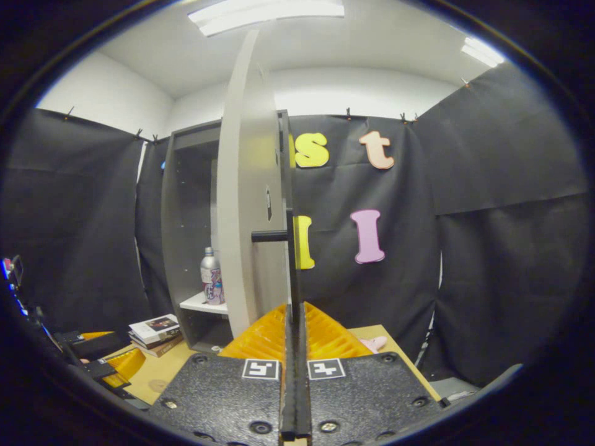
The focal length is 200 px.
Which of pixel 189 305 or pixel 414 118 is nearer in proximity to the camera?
pixel 189 305

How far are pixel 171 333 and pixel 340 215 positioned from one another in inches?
41.12

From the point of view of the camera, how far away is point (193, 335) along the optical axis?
50.4 cm

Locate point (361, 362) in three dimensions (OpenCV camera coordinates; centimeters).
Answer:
(2.6, 6.2, 5.8)

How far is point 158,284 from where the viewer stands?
970 mm

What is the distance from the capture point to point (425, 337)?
88.4 centimetres

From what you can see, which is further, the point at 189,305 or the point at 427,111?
the point at 427,111

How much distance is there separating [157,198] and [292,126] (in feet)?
3.269

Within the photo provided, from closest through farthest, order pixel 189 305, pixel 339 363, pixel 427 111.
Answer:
1. pixel 339 363
2. pixel 189 305
3. pixel 427 111

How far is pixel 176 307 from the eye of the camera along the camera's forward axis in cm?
46.9

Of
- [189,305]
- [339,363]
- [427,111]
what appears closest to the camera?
[339,363]

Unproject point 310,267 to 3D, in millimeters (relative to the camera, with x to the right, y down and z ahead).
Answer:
(69, 263, 1006)

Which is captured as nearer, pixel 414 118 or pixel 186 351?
pixel 186 351

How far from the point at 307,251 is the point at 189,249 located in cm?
59.0

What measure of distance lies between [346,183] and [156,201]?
114.7 centimetres

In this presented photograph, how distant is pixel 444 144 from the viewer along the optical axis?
2.527 ft

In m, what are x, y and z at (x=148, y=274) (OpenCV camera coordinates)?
(-0.945, 0.366, 0.973)

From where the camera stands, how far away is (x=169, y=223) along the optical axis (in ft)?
1.711

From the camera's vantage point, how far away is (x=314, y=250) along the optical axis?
1.018 m

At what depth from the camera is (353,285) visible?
0.967m

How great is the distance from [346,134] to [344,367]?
1.286 m

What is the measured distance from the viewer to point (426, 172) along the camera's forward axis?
953mm

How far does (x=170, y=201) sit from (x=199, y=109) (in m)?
1.405
